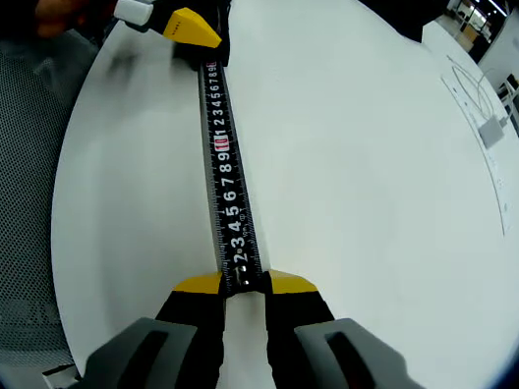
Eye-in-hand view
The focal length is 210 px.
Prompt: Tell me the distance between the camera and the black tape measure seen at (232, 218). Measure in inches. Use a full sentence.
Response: From where the picture was taken, the black tape measure seen at (232, 218) is about 4.9 inches away.

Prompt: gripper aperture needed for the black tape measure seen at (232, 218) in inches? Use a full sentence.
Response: The breadth of the black tape measure seen at (232, 218) is about 0.9 inches.

